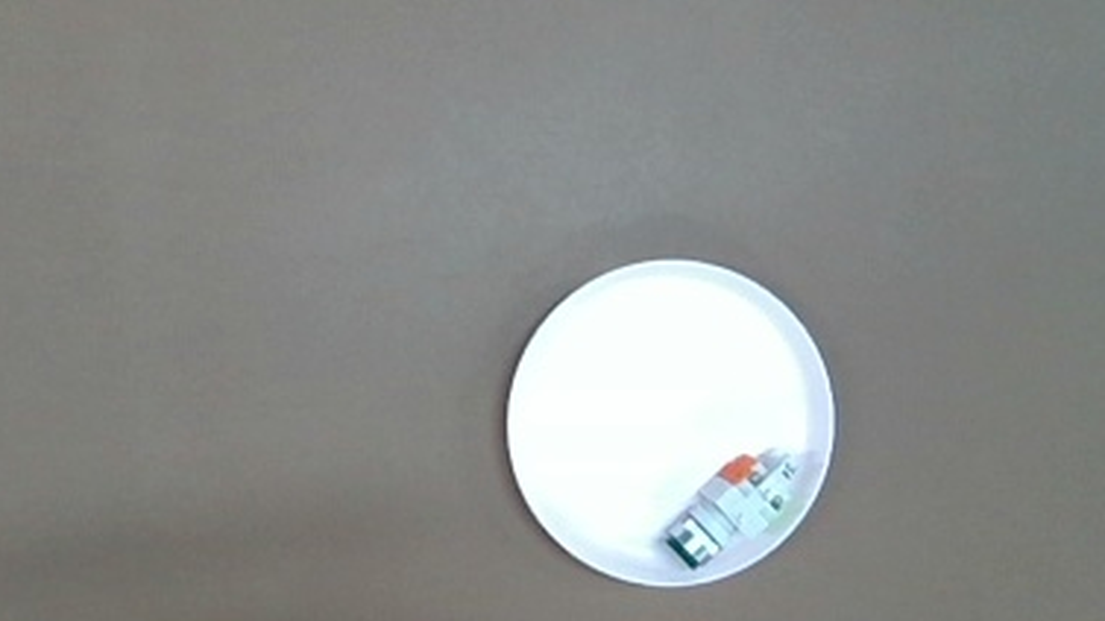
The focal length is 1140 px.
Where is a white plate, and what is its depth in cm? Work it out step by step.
Pixel: (666, 370)
Edge pixels: (508, 423), (833, 423)
Span in pixels = 833 − 508 = 325 px
Physical span ≈ 18.5 cm
Distance from the camera = focal length × physical span ÷ span in pixels = 1140 × 18.5 ÷ 325 = 64.9 cm
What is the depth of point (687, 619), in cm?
66.0
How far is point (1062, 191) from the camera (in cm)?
65.0
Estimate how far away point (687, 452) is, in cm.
65.3
